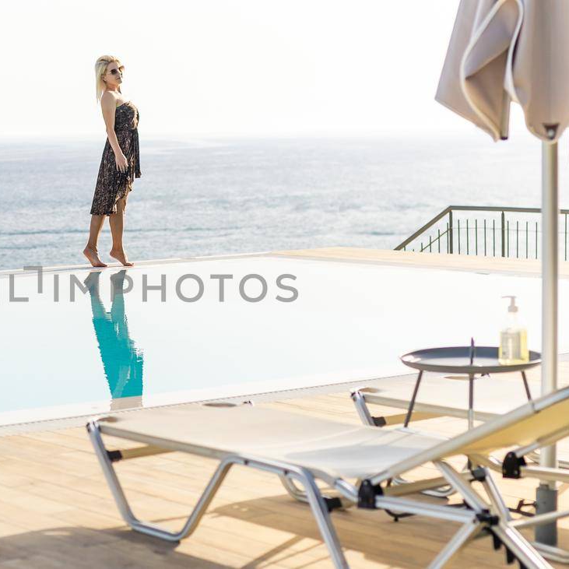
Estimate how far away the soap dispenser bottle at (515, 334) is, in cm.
332.6
